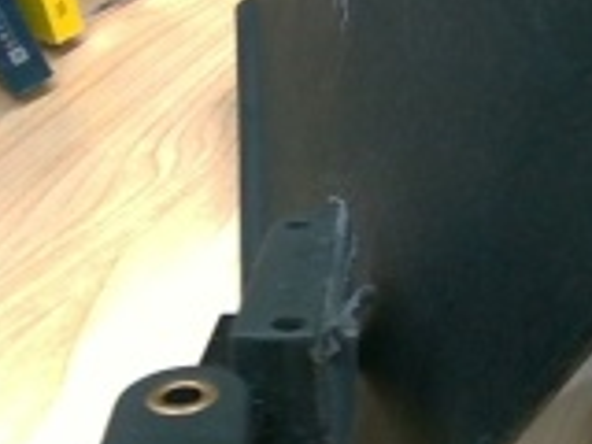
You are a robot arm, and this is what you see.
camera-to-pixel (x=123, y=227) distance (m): 0.252
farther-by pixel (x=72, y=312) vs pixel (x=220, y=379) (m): 0.150
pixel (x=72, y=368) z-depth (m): 0.215
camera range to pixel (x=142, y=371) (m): 0.210
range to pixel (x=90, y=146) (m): 0.284
